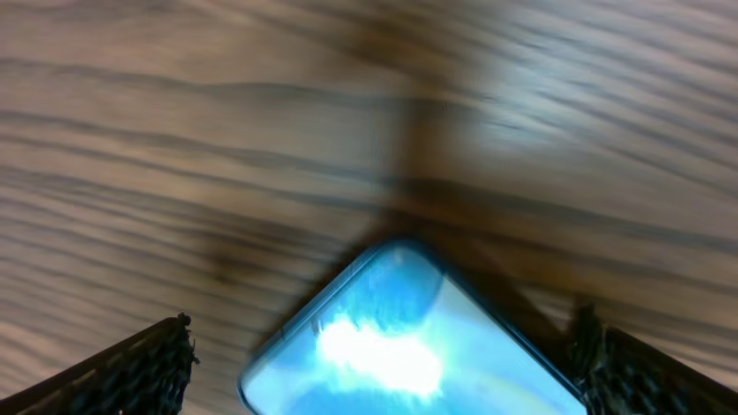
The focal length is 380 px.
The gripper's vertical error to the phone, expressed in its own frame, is 6 mm down.
